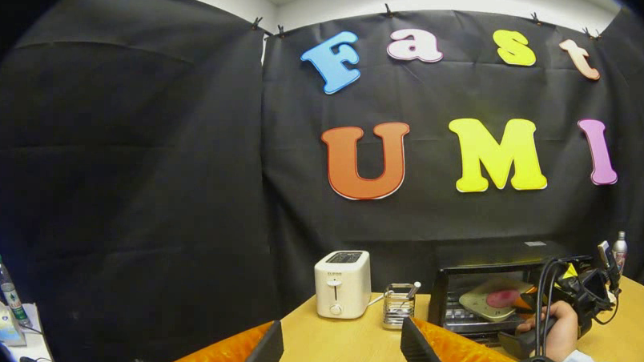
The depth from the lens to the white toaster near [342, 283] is 55.0 centimetres.
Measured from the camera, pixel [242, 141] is 97.2 centimetres away.
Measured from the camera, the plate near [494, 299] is 40.4 centimetres away.
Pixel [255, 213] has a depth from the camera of 97.1 centimetres.
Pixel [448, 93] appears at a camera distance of 85.4 centimetres.
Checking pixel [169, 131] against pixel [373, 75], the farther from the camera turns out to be pixel [373, 75].
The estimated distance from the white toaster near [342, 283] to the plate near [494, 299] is 35.9 centimetres.
